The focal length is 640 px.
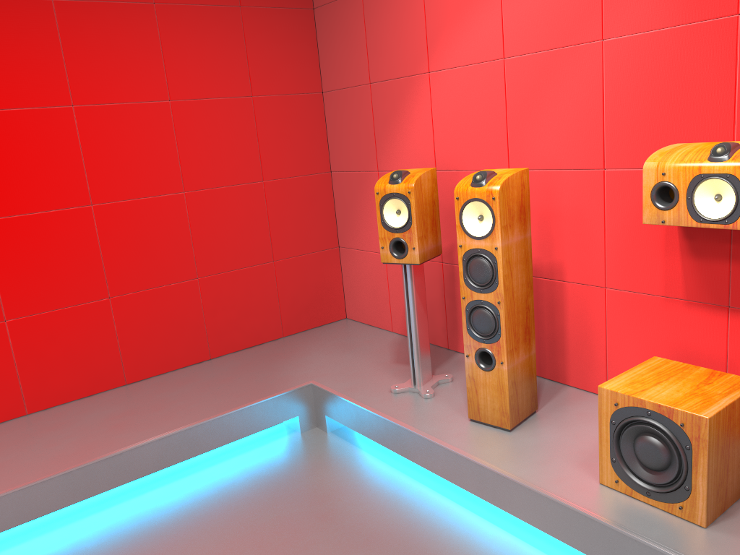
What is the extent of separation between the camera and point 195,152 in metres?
3.62

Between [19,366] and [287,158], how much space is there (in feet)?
6.16

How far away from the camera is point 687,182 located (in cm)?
212

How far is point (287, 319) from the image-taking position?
4.12 metres

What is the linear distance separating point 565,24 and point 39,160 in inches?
99.3

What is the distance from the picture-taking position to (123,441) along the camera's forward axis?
286cm

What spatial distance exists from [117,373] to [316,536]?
1.65 meters

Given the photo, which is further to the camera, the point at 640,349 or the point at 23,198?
the point at 23,198

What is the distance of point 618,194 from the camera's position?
258 centimetres

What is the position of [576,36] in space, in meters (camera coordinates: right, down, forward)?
(0.83, -0.97, 2.58)

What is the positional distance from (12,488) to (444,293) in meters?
2.22

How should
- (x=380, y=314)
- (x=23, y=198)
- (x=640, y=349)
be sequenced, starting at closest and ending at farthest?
(x=640, y=349) < (x=23, y=198) < (x=380, y=314)

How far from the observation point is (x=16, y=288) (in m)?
3.16

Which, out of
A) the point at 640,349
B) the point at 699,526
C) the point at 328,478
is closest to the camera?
the point at 699,526

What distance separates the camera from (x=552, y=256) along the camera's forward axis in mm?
2906

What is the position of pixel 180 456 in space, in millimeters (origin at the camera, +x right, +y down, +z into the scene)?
(-868, 818, 2933)

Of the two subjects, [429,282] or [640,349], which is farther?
[429,282]

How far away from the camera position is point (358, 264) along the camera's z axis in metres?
4.16

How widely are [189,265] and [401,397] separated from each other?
4.90 feet

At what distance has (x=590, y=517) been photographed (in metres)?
2.02

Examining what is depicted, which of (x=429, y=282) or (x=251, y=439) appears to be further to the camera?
(x=429, y=282)

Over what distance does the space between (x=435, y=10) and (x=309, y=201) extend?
4.74 ft

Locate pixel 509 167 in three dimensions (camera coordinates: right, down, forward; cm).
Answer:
(65, -51, 299)
